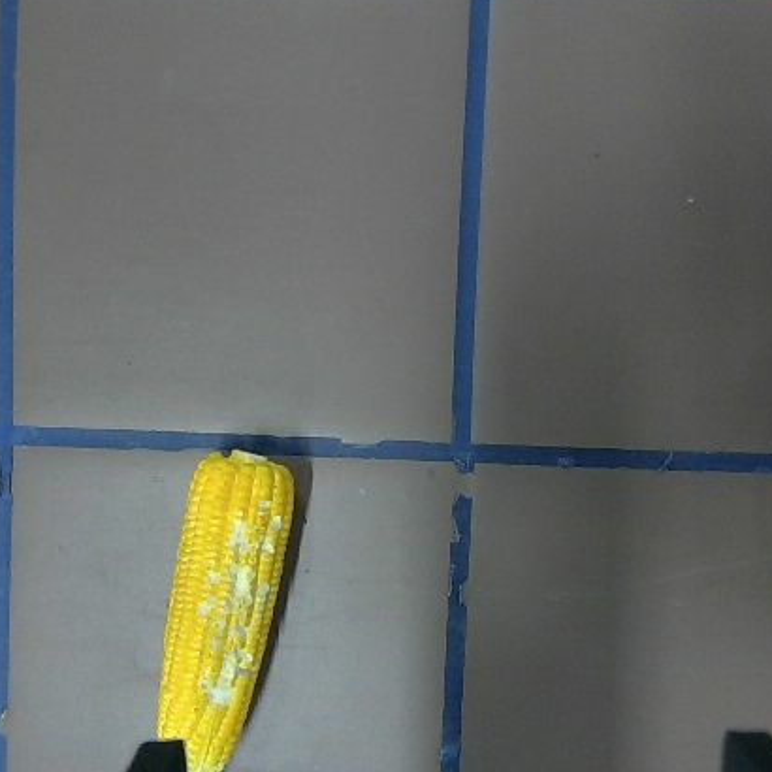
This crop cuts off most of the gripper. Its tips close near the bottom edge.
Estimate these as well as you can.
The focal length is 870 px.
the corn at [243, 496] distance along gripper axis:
25 centimetres.
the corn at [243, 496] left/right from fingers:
Left: 8 centimetres.
